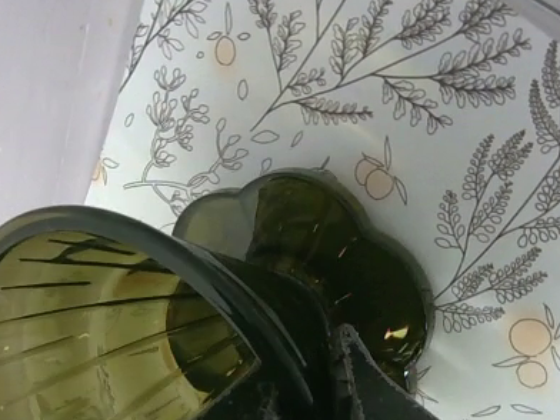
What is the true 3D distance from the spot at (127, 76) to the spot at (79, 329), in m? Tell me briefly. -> distance from the spot at (127, 76) to the spot at (79, 329) is roughly 0.108m
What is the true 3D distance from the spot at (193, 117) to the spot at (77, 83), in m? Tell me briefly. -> distance from the spot at (193, 117) to the spot at (77, 83) is roughly 0.058m
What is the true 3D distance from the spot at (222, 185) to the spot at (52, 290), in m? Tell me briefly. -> distance from the spot at (222, 185) to the spot at (52, 290) is roughly 0.075m
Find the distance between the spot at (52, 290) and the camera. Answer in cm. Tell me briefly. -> The range from the camera to the spot at (52, 290) is 14.8cm.
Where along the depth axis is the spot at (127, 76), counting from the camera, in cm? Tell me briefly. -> The z-distance from the camera to the spot at (127, 76) is 22.5cm.
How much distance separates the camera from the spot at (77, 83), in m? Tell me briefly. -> From the lens, the spot at (77, 83) is about 0.233m away.
